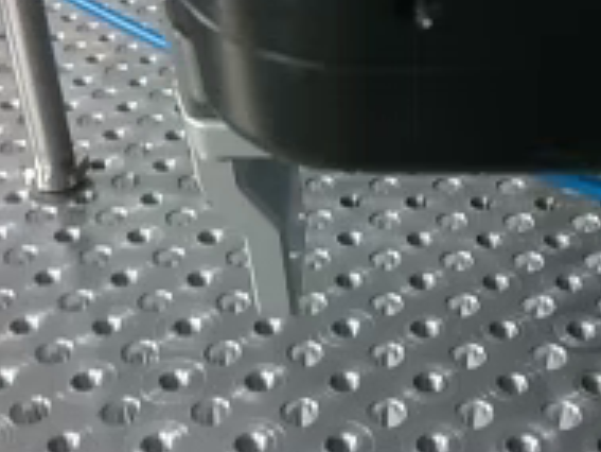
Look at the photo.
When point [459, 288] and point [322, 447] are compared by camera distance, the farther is point [459, 288].
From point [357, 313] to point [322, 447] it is 0.05m.
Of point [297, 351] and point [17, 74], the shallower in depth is point [297, 351].
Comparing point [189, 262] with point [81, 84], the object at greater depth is point [81, 84].
